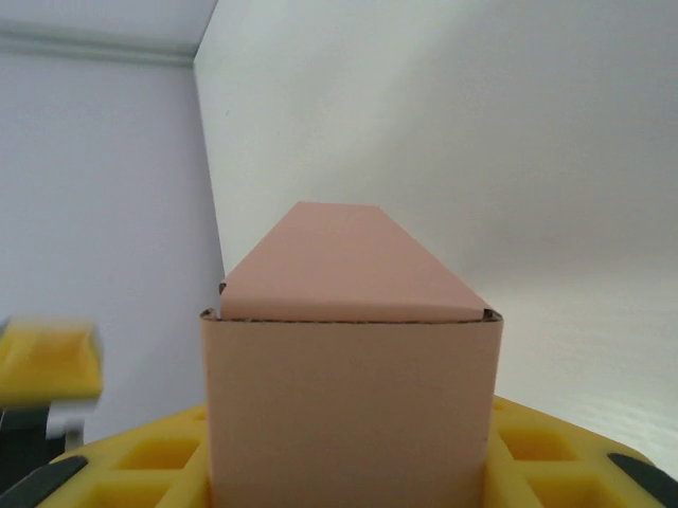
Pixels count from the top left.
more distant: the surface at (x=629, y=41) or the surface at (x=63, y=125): The surface at (x=63, y=125).
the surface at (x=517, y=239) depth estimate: 21.6 centimeters.
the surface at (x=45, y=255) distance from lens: 62.3 centimeters.
